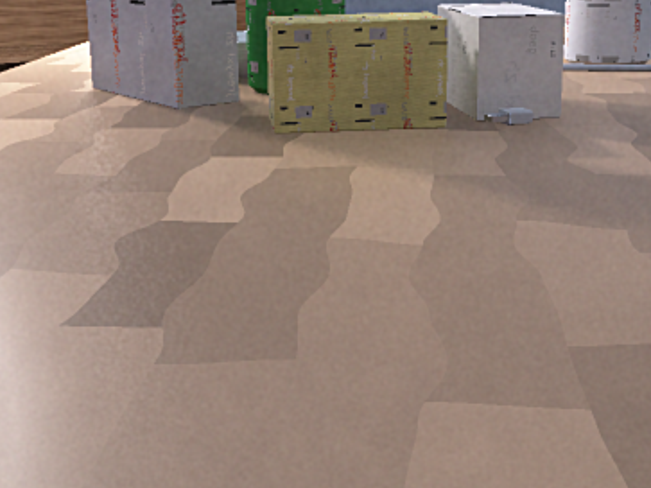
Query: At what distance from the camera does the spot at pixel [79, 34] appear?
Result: 2191 millimeters.
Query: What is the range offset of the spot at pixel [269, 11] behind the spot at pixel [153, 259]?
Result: 419 millimeters.
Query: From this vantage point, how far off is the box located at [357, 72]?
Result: 731 millimeters.
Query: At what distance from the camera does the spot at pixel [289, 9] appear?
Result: 875 millimeters.
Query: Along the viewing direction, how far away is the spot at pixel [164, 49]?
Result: 844 millimeters.
